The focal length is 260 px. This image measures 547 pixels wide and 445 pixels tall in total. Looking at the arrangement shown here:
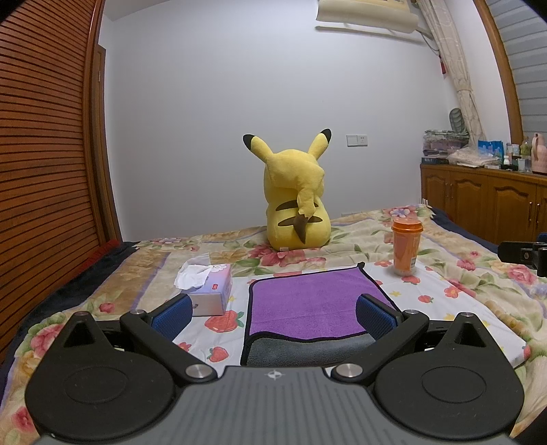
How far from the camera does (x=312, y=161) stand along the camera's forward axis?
0.879 m

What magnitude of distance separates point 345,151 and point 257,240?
1.189m

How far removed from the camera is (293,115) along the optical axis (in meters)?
1.704

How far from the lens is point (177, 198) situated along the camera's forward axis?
1796 mm

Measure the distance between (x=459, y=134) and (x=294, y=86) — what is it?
52.68 inches

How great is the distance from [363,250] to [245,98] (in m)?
1.433

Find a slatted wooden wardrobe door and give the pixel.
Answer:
(41, 153)

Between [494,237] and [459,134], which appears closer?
[494,237]

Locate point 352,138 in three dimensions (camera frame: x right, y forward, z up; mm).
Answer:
(578, 1774, 753)

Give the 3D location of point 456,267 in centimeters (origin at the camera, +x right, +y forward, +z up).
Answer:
(50.5, 58.1, -8.5)

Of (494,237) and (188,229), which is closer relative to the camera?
(494,237)

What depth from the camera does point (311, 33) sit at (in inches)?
59.95

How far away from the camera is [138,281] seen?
0.670 m

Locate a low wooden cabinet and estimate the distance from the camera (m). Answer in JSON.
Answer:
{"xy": [479, 202], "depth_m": 1.222}

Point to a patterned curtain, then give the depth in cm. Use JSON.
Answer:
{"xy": [458, 67], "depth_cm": 124.2}

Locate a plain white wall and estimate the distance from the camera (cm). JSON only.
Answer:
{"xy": [212, 119], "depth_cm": 166.3}

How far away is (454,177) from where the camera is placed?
4.705 ft

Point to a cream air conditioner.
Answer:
[367, 14]

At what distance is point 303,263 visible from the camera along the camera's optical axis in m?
0.764

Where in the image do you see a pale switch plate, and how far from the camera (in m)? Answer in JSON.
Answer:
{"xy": [356, 139], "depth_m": 1.777}

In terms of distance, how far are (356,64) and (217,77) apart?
1088mm

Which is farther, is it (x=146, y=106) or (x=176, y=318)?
(x=146, y=106)

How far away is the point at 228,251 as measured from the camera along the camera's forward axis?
956 millimetres
